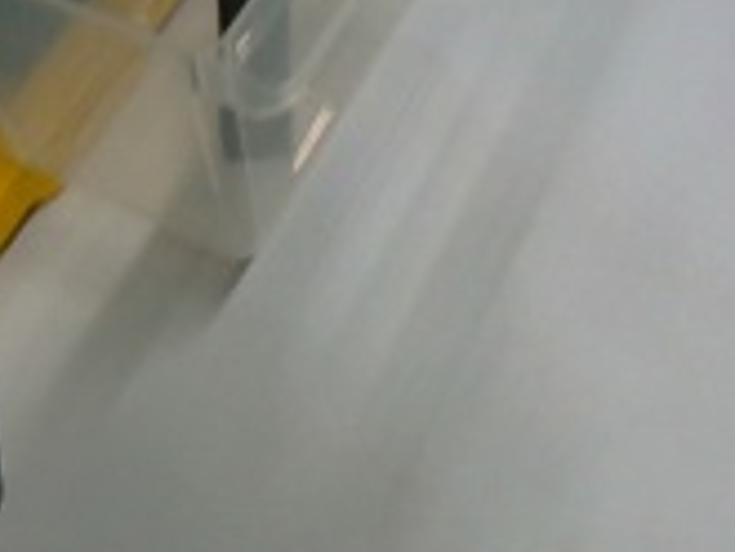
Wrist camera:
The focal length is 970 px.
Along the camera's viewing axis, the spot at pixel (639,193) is 28 cm out.
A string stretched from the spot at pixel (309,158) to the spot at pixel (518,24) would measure 8 cm.
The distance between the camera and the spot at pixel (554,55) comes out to 30 cm.
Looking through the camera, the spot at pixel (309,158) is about 28 cm away.
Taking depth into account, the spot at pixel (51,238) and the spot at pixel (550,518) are 15 cm apart.
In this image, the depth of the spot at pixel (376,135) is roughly 29 cm.
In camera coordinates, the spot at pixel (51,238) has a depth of 27 cm.
